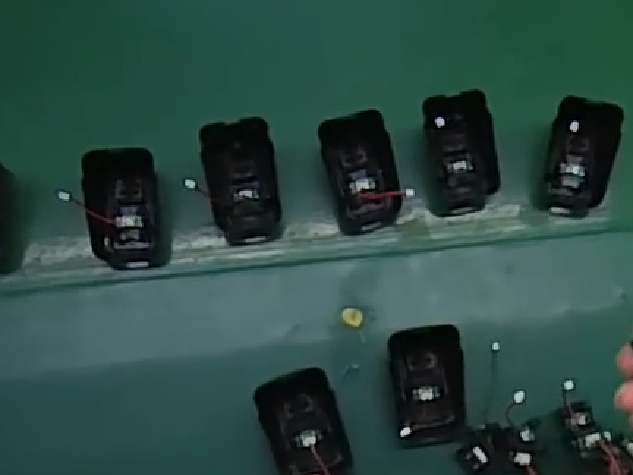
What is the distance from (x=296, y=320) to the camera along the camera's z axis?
0.53 m

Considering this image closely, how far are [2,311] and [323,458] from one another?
0.22m

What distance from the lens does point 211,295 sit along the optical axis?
1.752 feet

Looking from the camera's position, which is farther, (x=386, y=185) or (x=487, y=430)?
(x=386, y=185)

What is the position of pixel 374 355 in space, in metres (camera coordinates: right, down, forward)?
(0.037, 0.074, 0.517)

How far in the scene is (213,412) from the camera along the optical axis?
0.52 metres

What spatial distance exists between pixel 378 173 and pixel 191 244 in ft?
0.43

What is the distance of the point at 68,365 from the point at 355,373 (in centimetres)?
17.9

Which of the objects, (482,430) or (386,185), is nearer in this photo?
(482,430)

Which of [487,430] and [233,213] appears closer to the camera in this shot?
[487,430]

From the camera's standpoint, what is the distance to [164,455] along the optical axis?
0.52 m

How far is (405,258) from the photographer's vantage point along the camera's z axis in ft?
1.76

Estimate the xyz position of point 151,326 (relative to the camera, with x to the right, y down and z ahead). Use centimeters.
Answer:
(-10.4, 5.6, 53.2)

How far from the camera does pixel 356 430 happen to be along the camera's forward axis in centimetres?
50.9

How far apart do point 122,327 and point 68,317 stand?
0.04 m

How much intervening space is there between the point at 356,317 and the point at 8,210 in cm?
23.3

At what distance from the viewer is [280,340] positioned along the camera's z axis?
523 mm

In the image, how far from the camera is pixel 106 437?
0.52 meters

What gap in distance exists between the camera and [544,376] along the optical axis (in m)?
0.51

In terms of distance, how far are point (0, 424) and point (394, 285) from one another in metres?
0.26

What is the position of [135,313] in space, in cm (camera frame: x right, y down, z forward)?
(-11.4, 4.8, 53.4)
